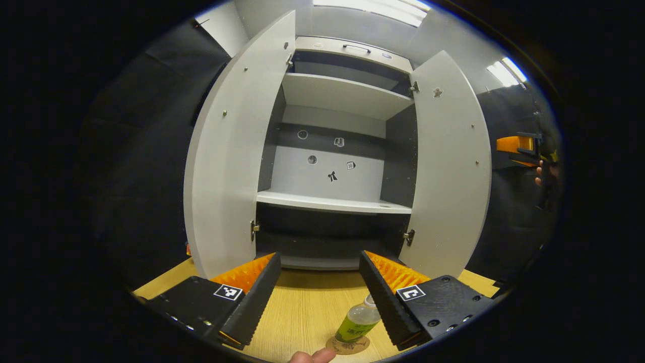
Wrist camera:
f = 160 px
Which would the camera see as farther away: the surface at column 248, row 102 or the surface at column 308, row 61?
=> the surface at column 308, row 61
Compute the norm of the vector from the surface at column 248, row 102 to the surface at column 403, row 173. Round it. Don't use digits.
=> fifty-three centimetres
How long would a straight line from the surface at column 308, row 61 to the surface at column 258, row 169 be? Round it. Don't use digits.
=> fifty-five centimetres
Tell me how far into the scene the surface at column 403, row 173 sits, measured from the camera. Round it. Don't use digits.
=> fifty-two centimetres
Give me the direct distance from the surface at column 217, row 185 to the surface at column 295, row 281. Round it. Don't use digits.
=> forty-six centimetres
